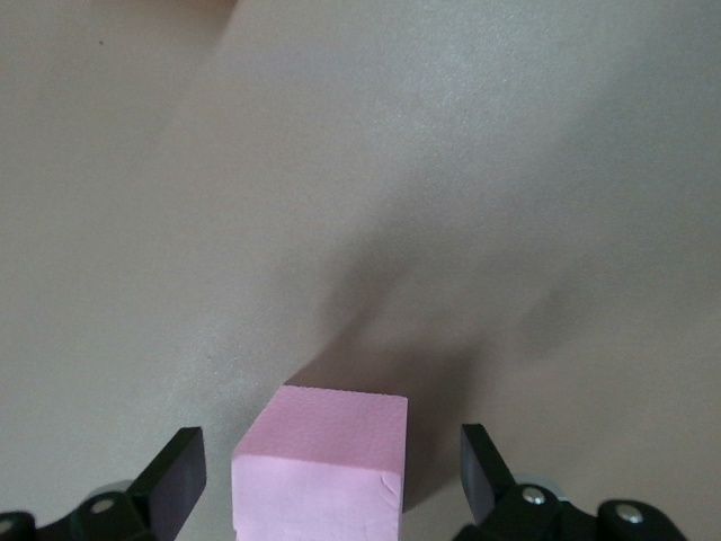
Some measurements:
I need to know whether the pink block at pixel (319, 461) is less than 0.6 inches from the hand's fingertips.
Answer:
No.
